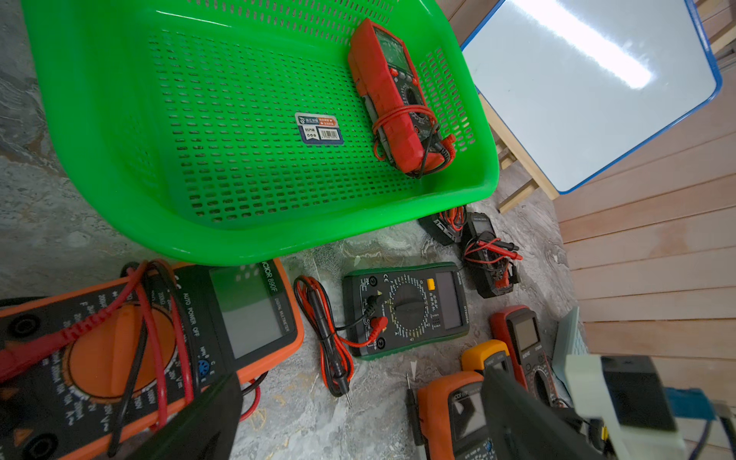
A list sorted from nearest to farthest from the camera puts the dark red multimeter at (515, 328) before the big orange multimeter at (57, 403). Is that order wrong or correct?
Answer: Wrong
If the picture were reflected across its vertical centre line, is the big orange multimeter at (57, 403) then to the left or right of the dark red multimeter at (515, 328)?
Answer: Right
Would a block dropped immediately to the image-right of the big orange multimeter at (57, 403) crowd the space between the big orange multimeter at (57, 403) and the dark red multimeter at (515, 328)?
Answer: Yes
